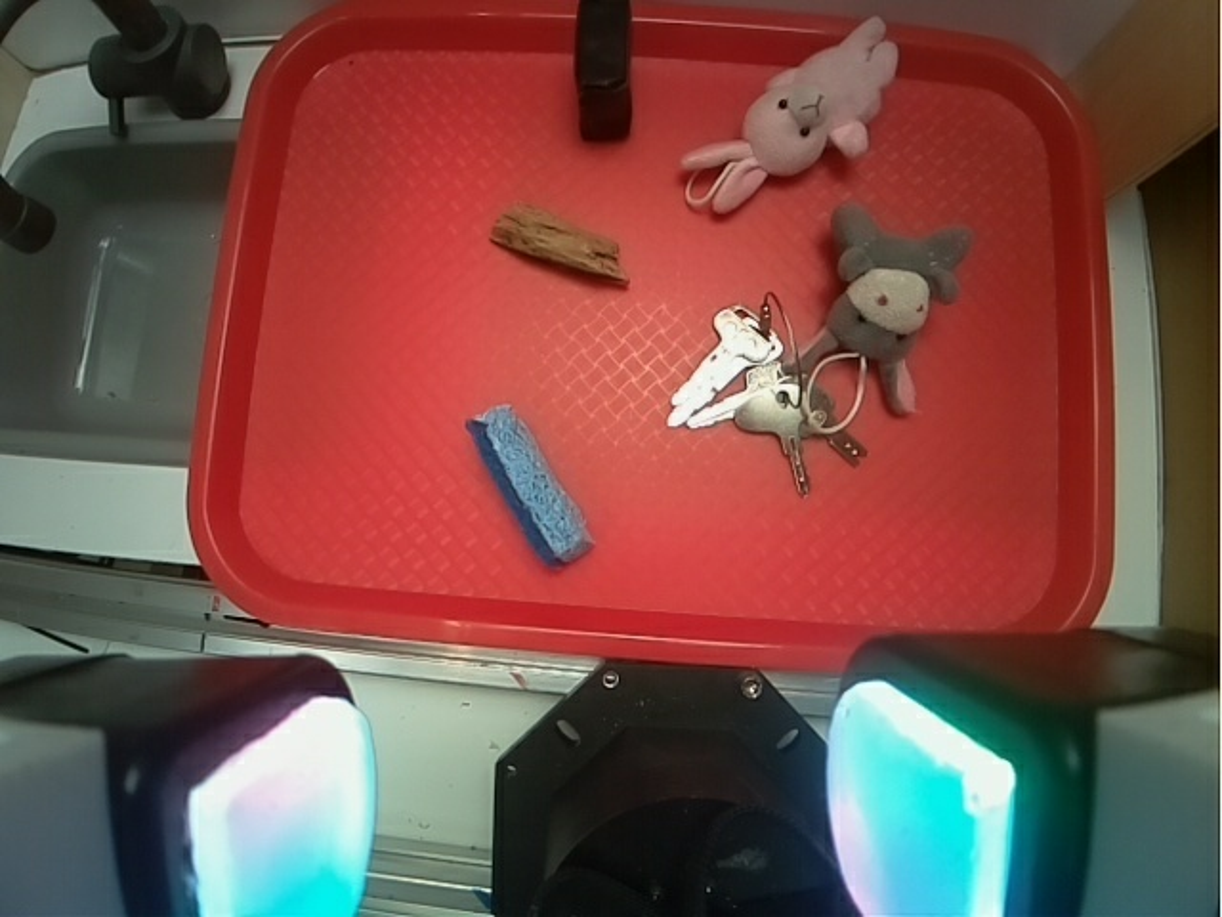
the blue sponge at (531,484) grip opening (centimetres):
2.3
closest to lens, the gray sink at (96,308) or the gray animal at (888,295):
gray animal
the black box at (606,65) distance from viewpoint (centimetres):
26.3
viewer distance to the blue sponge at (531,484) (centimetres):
26.0
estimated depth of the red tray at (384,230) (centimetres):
30.0
